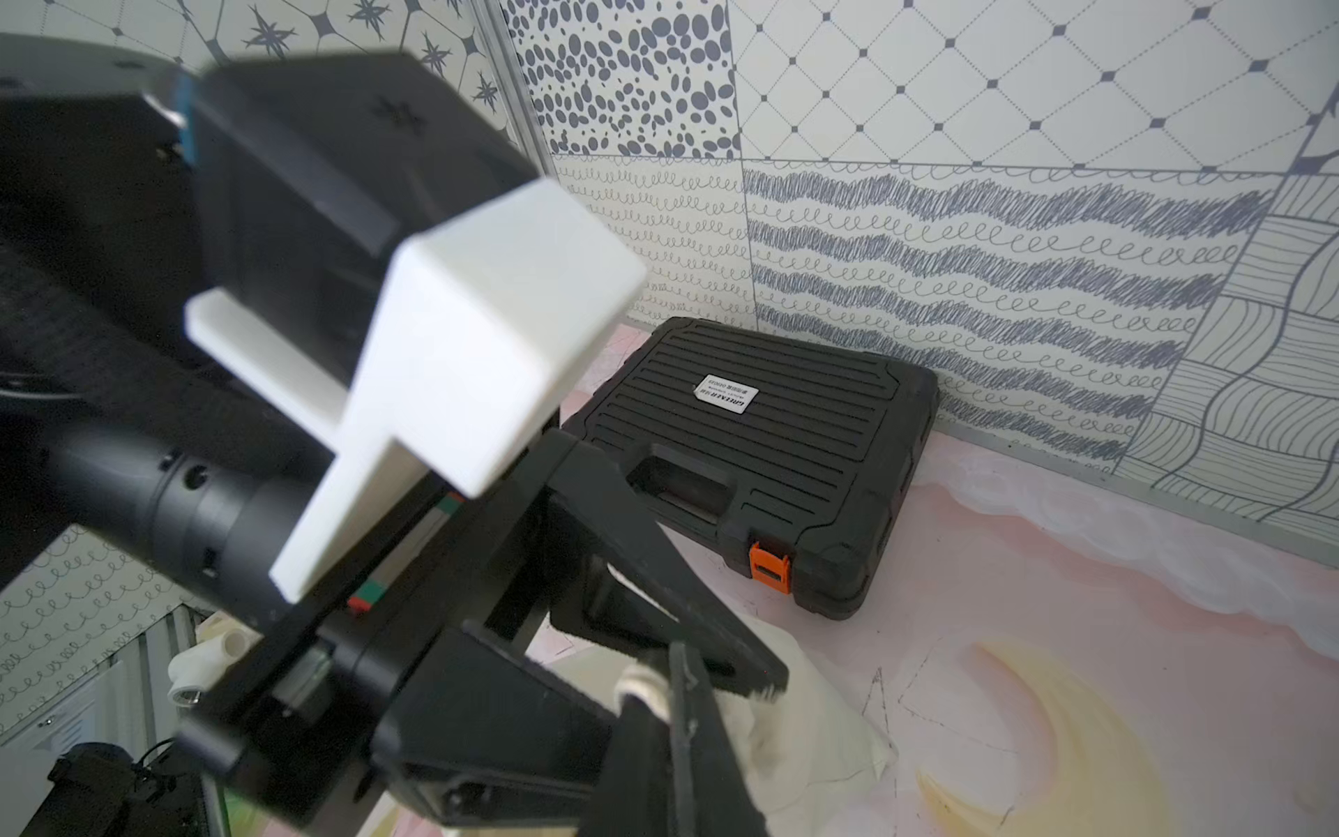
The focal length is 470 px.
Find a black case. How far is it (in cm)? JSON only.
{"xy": [788, 478], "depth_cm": 44.6}
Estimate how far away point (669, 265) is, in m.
0.737
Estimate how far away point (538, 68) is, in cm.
68.0
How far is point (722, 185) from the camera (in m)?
0.583
